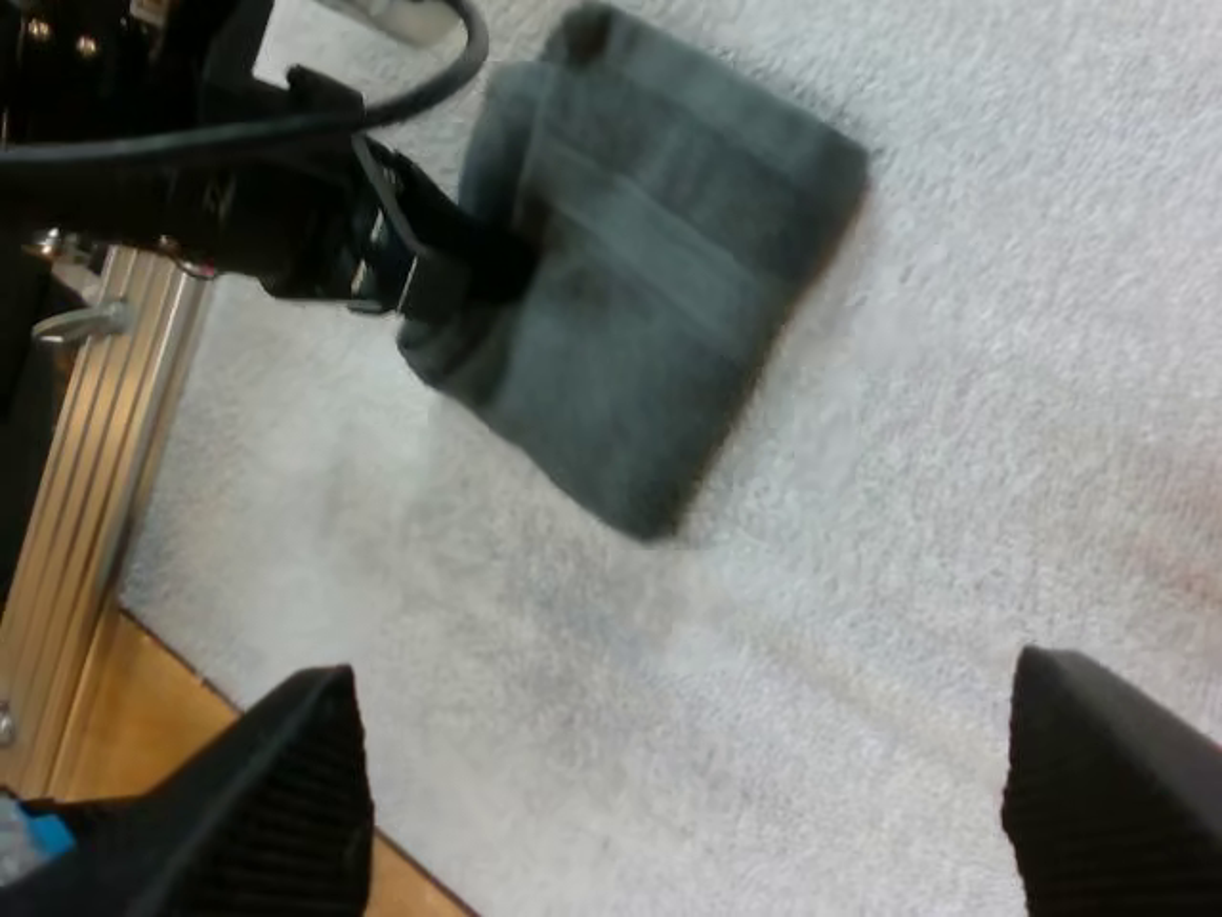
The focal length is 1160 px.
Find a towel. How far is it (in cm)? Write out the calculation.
Location: (680, 199)
Endpoints: (506, 439), (720, 63)
Size in pixels = sqrt((720 - 506)^2 + (439 - 63)^2) = 433 px
True size ≈ 15.9 cm
Distance = focal length * true size / size in pixels = 1160 * 15.9 / 433 = 42.6 cm
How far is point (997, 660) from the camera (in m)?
0.330
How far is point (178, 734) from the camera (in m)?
0.566
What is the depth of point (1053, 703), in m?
0.104
